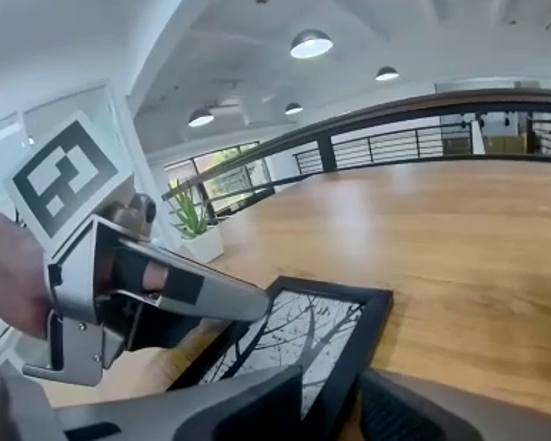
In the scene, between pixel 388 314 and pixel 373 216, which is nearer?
pixel 388 314

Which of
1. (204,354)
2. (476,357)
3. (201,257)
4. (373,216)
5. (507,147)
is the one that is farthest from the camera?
(507,147)

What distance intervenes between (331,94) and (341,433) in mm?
6288

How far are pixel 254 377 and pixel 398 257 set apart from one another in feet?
0.561

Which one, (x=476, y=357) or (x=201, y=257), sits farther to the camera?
(x=201, y=257)

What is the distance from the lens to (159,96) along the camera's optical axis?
13.001ft

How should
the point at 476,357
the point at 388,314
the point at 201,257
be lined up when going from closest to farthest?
1. the point at 476,357
2. the point at 388,314
3. the point at 201,257

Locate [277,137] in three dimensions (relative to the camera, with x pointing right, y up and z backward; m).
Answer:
(0.001, 0.429, -1.133)

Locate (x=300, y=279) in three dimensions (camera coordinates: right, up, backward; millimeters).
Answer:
(22, -53, -191)

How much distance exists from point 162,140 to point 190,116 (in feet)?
2.471

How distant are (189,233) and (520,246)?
0.436 meters

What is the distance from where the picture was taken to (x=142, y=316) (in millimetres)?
149

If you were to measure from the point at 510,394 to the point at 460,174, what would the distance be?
1.636 ft

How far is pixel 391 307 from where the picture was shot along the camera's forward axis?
5.14 inches

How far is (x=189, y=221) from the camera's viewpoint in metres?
0.349

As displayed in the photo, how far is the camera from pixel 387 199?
0.359 m

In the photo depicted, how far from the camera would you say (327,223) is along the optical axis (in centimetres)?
33.7

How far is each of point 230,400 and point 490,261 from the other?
0.217 meters

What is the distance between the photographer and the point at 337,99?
527.2 cm

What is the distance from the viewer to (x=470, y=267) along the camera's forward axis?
13.2 cm

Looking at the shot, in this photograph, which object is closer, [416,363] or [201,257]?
[416,363]

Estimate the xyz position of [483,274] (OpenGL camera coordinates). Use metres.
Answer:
(0.165, -0.037, -0.119)

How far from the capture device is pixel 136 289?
0.123m
